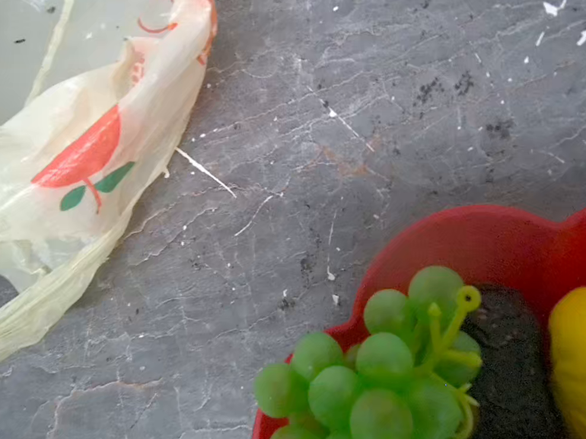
Point (x=375, y=408) appears at a camera distance of 4 inches.
The estimated distance from point (x=289, y=327) to point (x=63, y=210) is 5 inches.
The image puts point (x=66, y=234) at a depth of 9 inches.
